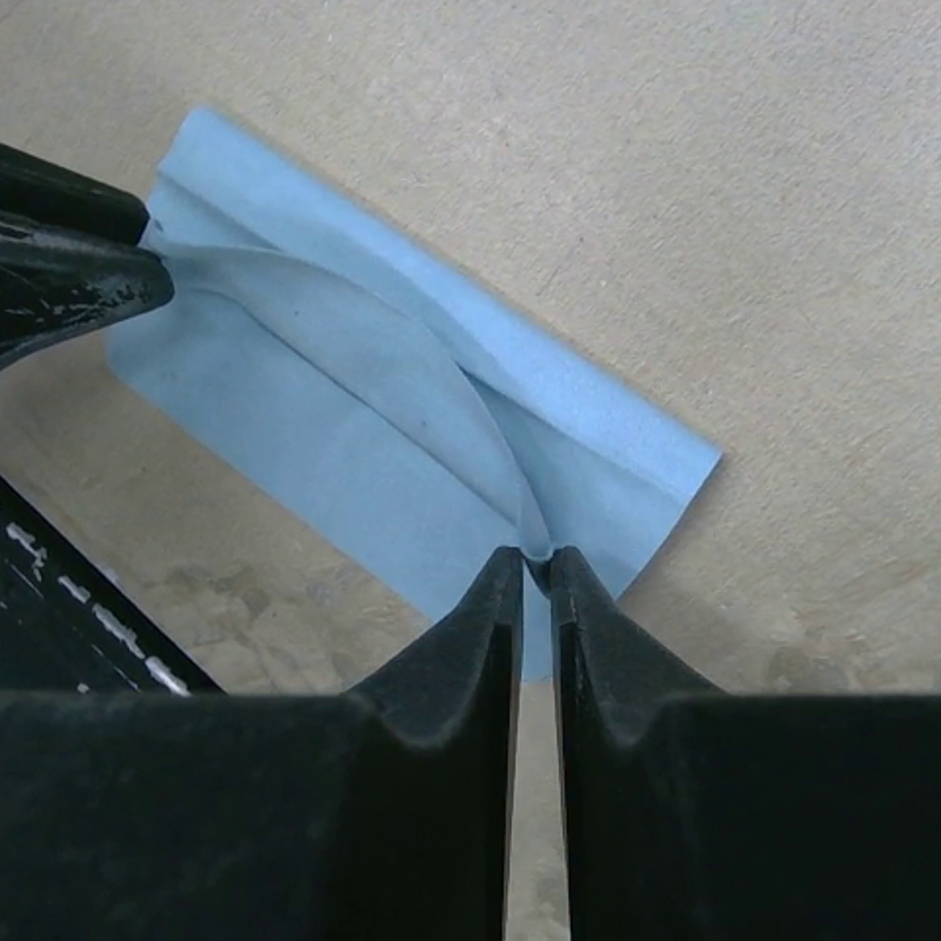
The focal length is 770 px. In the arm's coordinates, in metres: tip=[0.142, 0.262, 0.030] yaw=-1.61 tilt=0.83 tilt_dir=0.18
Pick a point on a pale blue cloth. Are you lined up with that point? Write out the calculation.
Pale blue cloth: pixel (414, 420)
Where the gripper would land, going straight down: (558, 545)
Offset right in the picture ≈ -0.032 m
Offset up in the picture ≈ 0.028 m
Picture right, in the arm's axes = (cos(yaw), sin(yaw)) = (cos(-1.61), sin(-1.61)) = (-0.039, -0.999)
Picture up, in the arm's axes = (-sin(yaw), cos(yaw)) = (0.999, -0.039)
Move = offset right × picture right + offset up × picture up = -0.032 × (-0.039, -0.999) + 0.028 × (0.999, -0.039) = (0.029, 0.031) m
Goal = tip + move = (0.142, 0.262) + (0.029, 0.031) = (0.171, 0.293) m
Length of the move = √(0.029² + 0.031²) = 0.042 m
Lined up (within 0.02 m)? 0.042 ≥ 0.02, so no
